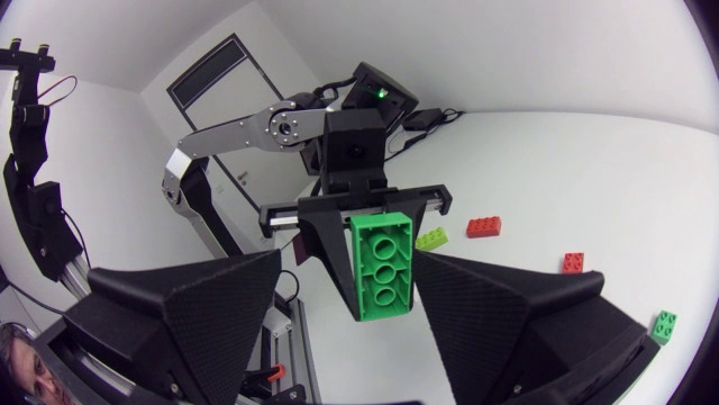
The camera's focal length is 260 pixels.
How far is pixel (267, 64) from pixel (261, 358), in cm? About 285.4 centimetres.
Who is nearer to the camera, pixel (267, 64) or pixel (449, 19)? Pixel (449, 19).
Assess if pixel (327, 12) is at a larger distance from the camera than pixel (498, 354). Yes.
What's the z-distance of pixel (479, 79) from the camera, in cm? About 76.4 centimetres.
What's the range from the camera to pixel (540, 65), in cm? About 49.1 centimetres.
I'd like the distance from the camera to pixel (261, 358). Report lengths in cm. About 42.8 centimetres.
